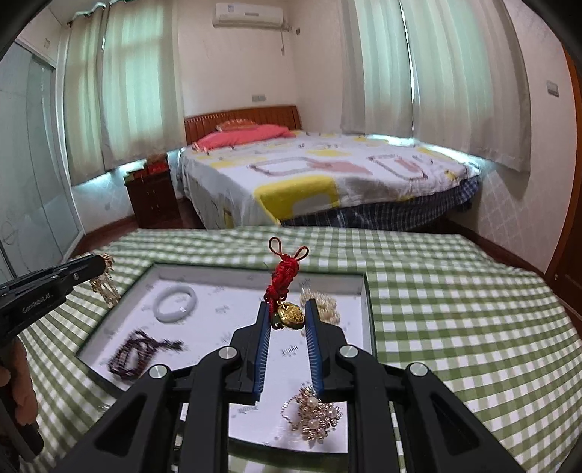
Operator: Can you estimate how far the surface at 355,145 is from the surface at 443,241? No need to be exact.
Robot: Estimated: 1.01 metres.
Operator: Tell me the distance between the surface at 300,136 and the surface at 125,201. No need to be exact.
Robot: Approximately 1.96 metres.
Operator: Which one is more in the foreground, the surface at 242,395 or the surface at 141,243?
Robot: The surface at 242,395.
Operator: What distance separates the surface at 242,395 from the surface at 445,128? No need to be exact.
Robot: Roughly 1.68 metres in a straight line.
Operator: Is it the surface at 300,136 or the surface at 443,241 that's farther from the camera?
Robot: Farther: the surface at 300,136
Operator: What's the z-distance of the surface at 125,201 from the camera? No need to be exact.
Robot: It's roughly 2.00 metres from the lens.
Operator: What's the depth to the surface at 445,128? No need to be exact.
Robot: Roughly 1.14 metres.
